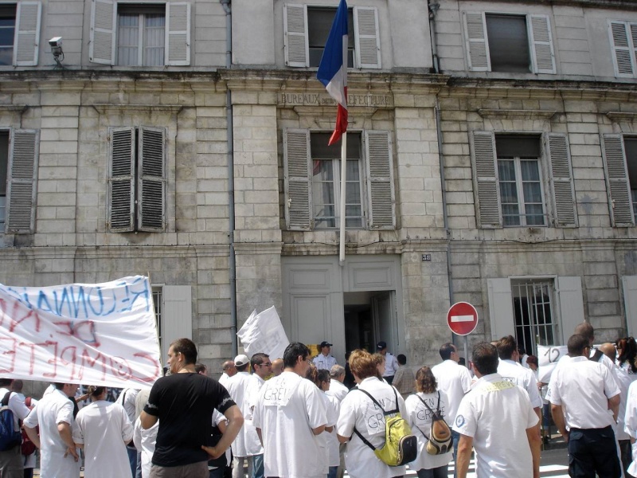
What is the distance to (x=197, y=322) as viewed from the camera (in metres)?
13.2

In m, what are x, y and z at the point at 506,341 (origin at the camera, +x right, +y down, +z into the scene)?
(1.95, 1.06, 6.67)

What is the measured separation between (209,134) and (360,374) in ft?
30.8

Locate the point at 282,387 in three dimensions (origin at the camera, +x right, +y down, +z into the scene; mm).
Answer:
(-313, 1285, 5562)

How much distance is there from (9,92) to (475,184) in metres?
10.4

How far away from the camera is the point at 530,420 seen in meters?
4.87

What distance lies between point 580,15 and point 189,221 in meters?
10.9

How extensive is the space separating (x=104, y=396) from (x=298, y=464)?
6.90 feet

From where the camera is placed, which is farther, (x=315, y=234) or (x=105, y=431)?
(x=315, y=234)

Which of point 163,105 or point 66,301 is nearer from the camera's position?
point 66,301

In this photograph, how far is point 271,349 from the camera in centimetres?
1132

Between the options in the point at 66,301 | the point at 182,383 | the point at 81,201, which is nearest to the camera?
the point at 182,383

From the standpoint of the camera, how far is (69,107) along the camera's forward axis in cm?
1366

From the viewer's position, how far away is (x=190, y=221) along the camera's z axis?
13.6 meters

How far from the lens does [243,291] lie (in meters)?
13.2

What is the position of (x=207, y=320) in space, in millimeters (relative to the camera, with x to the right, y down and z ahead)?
(-2292, 1684, 13266)

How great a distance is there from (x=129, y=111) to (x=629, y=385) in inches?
438

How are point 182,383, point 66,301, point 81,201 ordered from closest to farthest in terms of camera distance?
point 182,383 < point 66,301 < point 81,201

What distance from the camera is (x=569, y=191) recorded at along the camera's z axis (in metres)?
15.0

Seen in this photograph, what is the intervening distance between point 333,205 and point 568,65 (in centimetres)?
688

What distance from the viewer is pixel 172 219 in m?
13.6

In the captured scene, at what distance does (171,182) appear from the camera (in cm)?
1375
